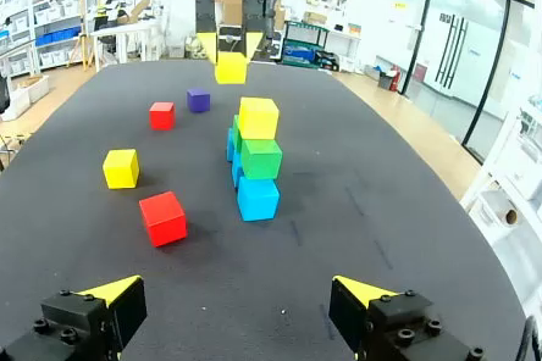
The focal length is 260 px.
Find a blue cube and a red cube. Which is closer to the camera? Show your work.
Blue cube: pixel (256, 198), depth ~ 22.3 cm
Red cube: pixel (161, 210), depth ~ 19.6 cm
Depths: 19.6 < 22.3
Closer to the camera: red cube
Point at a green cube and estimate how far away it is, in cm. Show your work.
Location: (261, 155)
Opposite edges: (261, 140), (261, 178)
Size in pixels = 178 - 140 = 38 px
Real size ~ 3.4 cm
Depth = focal length * real size / size in pixels = 260 * 3.4 / 38 = 23.3 cm
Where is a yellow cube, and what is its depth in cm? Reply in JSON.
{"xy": [121, 165], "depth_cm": 23.3}
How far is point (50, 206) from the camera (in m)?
0.22
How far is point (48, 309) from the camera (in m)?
0.06
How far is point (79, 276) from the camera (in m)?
0.17
